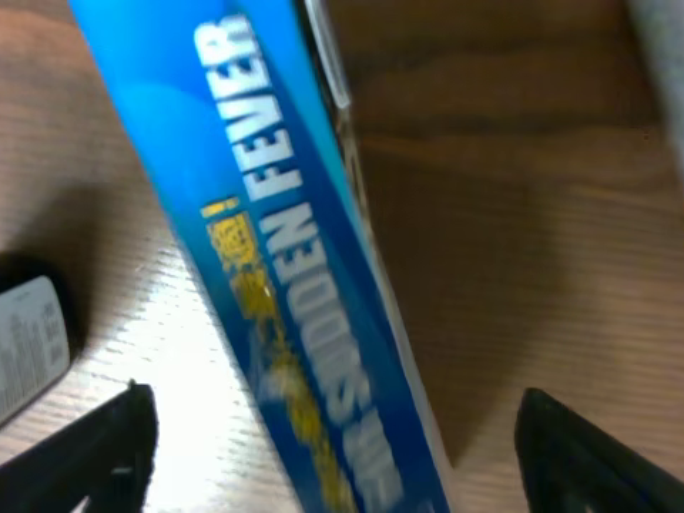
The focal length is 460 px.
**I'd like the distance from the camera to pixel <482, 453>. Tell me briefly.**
17.6 cm or so.

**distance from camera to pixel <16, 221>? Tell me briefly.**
The camera is 16.1 cm from pixel <16, 221>.

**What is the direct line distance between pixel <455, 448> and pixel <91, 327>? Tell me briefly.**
Just about 14.3 cm.

